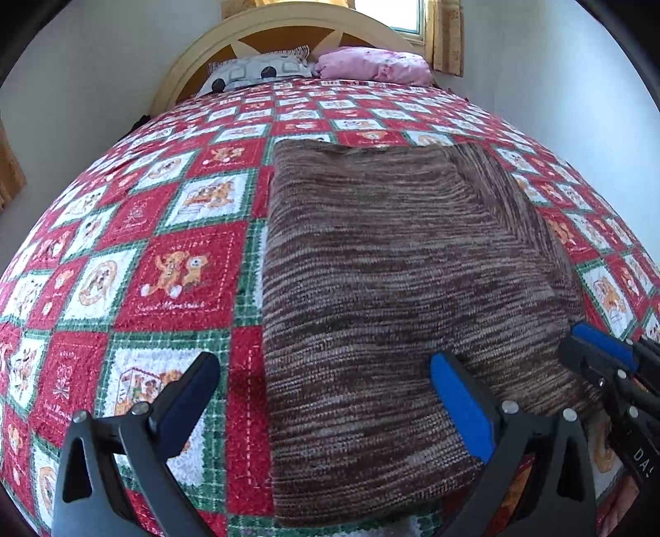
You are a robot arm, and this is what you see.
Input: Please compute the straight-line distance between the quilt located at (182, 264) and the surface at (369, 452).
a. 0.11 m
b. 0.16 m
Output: b
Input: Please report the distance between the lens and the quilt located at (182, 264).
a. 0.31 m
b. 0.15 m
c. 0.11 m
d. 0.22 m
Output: b
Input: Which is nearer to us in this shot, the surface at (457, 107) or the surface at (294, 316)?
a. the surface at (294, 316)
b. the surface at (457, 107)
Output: a
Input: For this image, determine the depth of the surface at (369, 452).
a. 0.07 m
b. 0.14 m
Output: a
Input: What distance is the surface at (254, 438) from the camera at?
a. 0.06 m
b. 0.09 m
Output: b
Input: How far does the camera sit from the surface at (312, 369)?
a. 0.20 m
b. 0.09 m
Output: b
